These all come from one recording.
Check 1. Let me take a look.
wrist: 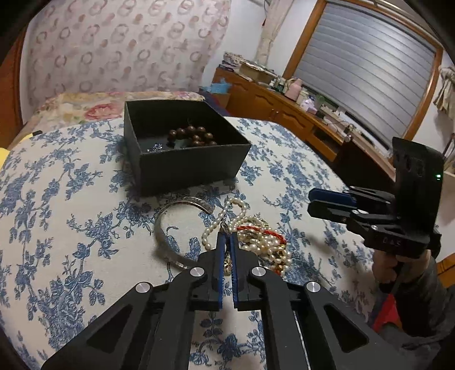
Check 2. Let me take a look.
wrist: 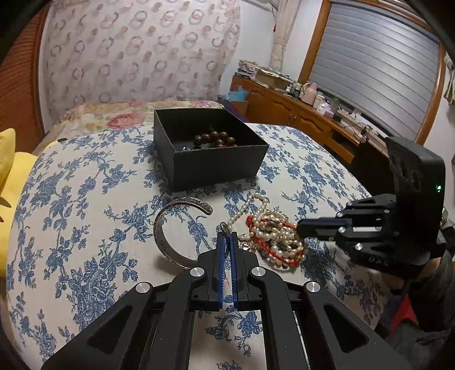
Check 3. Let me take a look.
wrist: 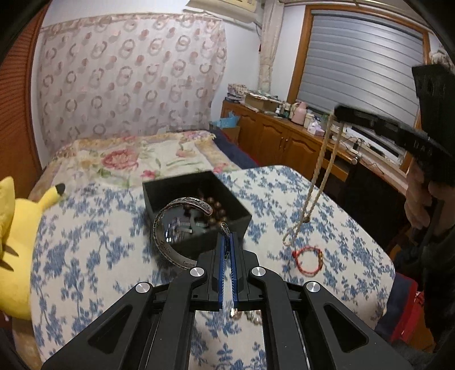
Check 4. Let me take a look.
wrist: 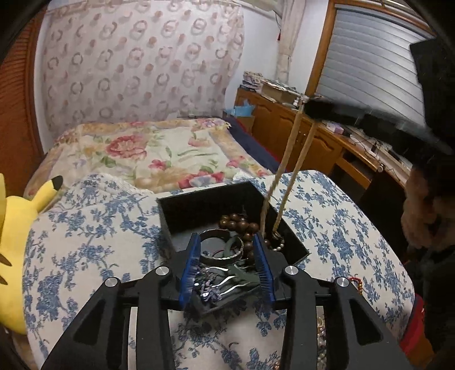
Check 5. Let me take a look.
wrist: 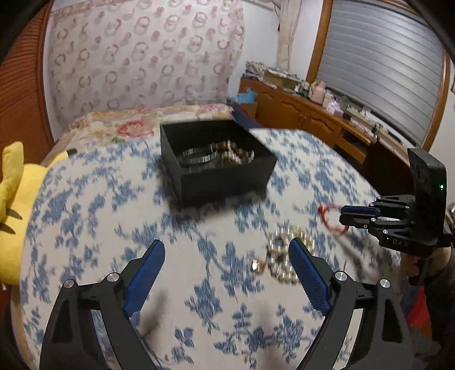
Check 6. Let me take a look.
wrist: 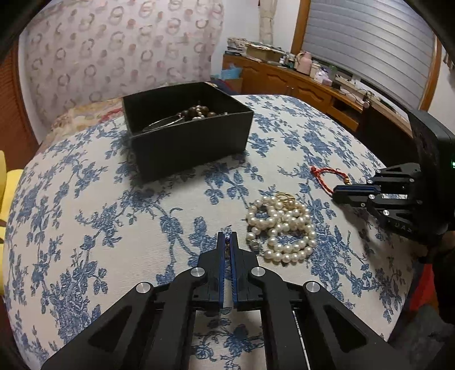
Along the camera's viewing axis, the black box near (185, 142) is 15.5 centimetres out.
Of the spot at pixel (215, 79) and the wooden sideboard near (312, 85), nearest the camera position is the wooden sideboard near (312, 85).
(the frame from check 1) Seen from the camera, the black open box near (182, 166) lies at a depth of 16.5 centimetres.
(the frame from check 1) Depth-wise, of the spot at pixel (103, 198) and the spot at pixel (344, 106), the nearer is the spot at pixel (103, 198).
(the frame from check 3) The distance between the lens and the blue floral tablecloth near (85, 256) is 18.5 centimetres.
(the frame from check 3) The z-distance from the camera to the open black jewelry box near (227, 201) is 29.0 centimetres.
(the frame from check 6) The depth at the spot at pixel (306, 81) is 110.3 centimetres.
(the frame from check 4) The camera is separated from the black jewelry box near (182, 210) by 20.4 centimetres.
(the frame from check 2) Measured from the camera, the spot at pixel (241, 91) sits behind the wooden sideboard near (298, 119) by 45.8 centimetres.
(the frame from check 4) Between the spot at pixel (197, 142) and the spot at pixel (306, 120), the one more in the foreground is the spot at pixel (197, 142).
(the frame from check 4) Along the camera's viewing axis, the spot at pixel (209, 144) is 103.5 centimetres out.
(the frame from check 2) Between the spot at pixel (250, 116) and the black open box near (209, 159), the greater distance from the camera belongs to the spot at pixel (250, 116).
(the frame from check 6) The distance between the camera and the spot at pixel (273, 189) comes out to 18.0 centimetres.
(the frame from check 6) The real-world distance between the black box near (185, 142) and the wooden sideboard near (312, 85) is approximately 141.3 centimetres.
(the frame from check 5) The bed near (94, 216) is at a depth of 16.8 centimetres.
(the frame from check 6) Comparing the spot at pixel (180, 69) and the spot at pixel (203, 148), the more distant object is the spot at pixel (180, 69).
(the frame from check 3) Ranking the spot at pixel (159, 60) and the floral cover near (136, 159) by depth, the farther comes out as the spot at pixel (159, 60).
